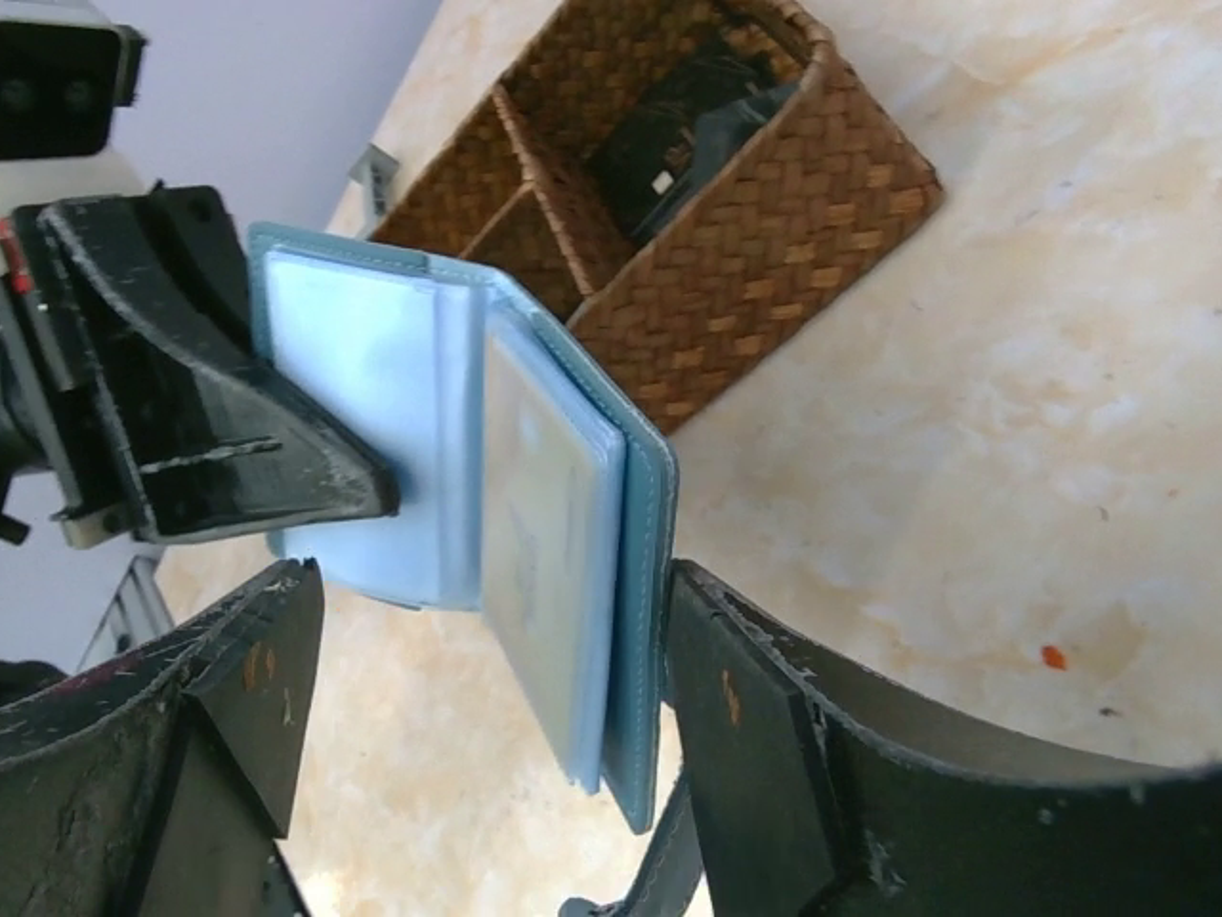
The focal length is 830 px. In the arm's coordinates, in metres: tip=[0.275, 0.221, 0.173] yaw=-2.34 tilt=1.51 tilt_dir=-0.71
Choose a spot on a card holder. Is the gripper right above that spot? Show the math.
Card holder: at (369, 314)
Going straight down, the gripper lands at: (554, 609)
Offset right in the image ~ -0.028 m
Offset up in the image ~ 0.077 m
Image right, in the arm's axes = (cos(yaw), sin(yaw)) = (cos(-2.34), sin(-2.34)) = (-0.696, -0.718)
Image up, in the arm's axes = (-sin(yaw), cos(yaw)) = (0.718, -0.696)
Move = offset right * image right + offset up * image up = -0.028 * (-0.696, -0.718) + 0.077 * (0.718, -0.696) = (0.075, -0.033) m
Goal = tip + move = (0.275, 0.221) + (0.075, -0.033) = (0.350, 0.188) m
Length of the move = sqrt(0.075**2 + (-0.033)**2) = 0.082 m
Lined up (within 0.02 m)? 0.082 >= 0.02, so no
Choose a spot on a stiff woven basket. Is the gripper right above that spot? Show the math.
Stiff woven basket: at (678, 310)
Going straight down, the gripper lands at: (554, 609)
Offset right in the image ~ -0.008 m, ignoring height (the point only appears right of the landing spot because of the viewpoint)
Offset up in the image ~ 0.148 m
Image right, in the arm's axes = (cos(yaw), sin(yaw)) = (cos(-2.34), sin(-2.34)) = (-0.696, -0.718)
Image up, in the arm's axes = (-sin(yaw), cos(yaw)) = (0.718, -0.696)
Move = offset right * image right + offset up * image up = -0.008 * (-0.696, -0.718) + 0.148 * (0.718, -0.696) = (0.112, -0.097) m
Goal = tip + move = (0.275, 0.221) + (0.112, -0.097) = (0.387, 0.124) m
Length of the move = sqrt(0.112**2 + (-0.097)**2) = 0.148 m
Lined up (within 0.02 m)? 0.148 >= 0.02, so no
